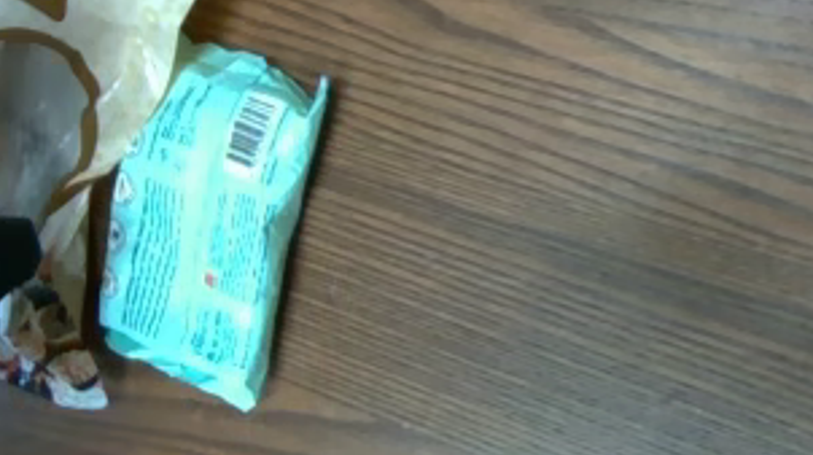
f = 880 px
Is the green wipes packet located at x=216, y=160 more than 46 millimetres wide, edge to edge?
Yes.
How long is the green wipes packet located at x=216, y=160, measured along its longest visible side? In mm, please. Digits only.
124
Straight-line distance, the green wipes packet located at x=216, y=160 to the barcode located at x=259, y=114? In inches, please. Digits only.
0.9
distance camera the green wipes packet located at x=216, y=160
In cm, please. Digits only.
30.9
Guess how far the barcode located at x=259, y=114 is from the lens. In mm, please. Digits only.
302
